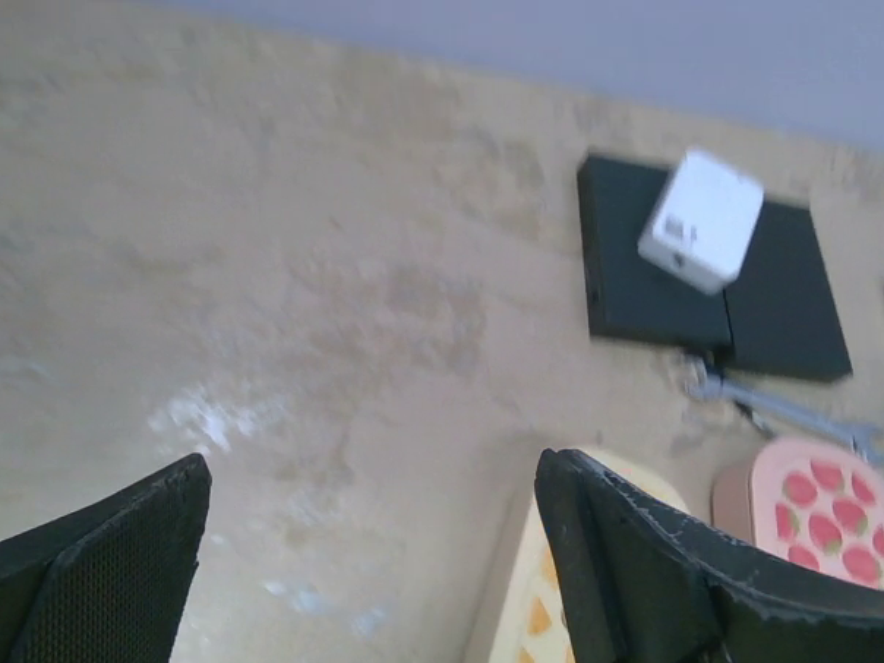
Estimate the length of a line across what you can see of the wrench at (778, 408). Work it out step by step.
True size ≈ 15.0 cm
Opposite edges: (695, 377), (875, 445)
Apparent size = √((875 - 695)² + (445 - 377)²) = 192 px
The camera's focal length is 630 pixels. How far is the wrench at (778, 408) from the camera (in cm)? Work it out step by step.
Distance from the camera = focal length × true size / apparent size = 630 × 15.0 / 192 = 49.2 cm
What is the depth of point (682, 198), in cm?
47.0
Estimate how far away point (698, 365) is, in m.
0.466
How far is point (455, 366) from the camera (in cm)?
42.7
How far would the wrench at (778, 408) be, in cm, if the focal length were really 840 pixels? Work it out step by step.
Distance from the camera = focal length × true size / apparent size = 840 × 15.0 / 192 = 65.6 cm
